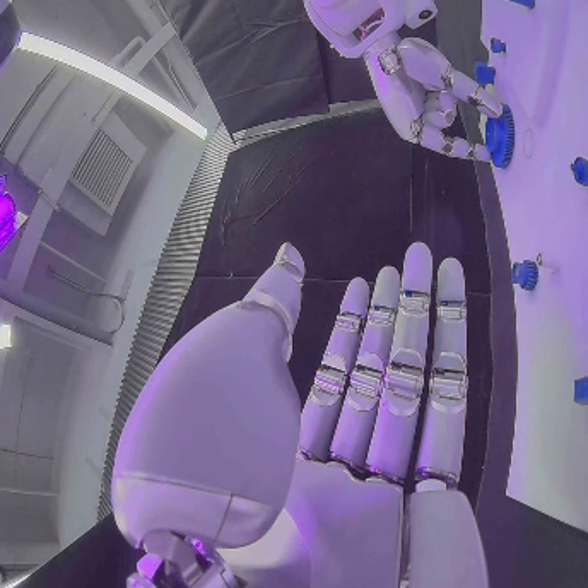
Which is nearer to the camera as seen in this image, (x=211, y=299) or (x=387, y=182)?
(x=387, y=182)

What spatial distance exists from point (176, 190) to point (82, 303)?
113.0 centimetres

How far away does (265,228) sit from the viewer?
1.056m

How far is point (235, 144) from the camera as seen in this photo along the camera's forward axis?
1.526 m

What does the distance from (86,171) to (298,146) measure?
1.774 m

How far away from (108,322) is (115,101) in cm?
150.0

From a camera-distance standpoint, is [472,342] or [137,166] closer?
[472,342]

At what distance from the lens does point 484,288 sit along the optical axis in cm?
54.0

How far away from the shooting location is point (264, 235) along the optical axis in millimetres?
1044

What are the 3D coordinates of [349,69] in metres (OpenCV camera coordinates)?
(0.297, -0.947, 1.013)

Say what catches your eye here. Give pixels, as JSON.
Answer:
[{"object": "flat palm", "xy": [363, 428]}]

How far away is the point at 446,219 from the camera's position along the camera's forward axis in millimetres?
660

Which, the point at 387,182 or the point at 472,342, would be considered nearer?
the point at 472,342

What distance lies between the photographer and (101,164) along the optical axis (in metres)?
1.515

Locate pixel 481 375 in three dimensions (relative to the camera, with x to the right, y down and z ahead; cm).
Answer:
(49.9, 15.7, 48.6)

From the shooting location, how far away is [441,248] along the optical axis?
64.0 cm

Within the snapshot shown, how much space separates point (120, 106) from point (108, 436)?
2.267m

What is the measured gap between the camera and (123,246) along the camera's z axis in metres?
1.685
